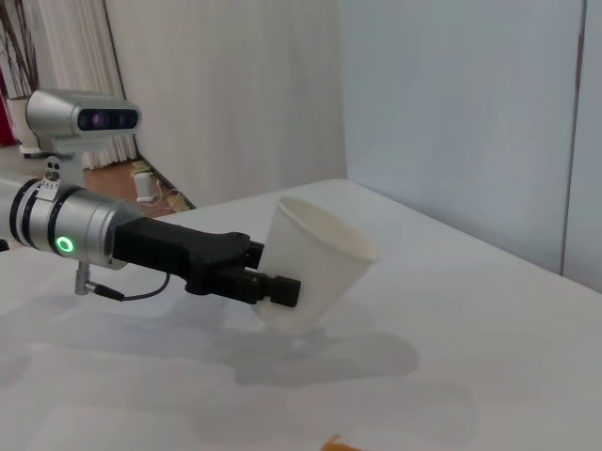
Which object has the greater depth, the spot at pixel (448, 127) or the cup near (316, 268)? The spot at pixel (448, 127).
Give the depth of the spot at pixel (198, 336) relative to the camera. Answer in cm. About 51.3cm.
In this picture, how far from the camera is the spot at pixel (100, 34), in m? About 3.261m.
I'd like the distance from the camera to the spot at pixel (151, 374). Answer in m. About 0.466m.
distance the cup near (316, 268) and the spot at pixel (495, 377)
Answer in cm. About 16.8cm.
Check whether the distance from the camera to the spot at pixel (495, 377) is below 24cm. No.
